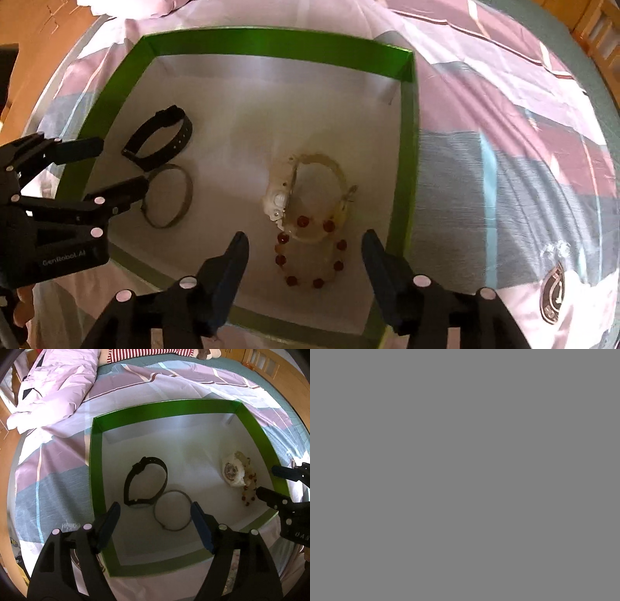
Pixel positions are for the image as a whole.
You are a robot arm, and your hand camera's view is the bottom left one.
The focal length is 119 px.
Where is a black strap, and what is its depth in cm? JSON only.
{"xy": [152, 459], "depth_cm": 19.4}
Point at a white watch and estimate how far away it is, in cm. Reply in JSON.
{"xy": [231, 469], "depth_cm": 15.8}
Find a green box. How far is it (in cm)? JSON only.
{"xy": [164, 407], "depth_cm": 16.2}
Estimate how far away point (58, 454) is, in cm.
21.4
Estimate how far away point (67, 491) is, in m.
0.181
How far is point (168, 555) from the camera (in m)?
0.142
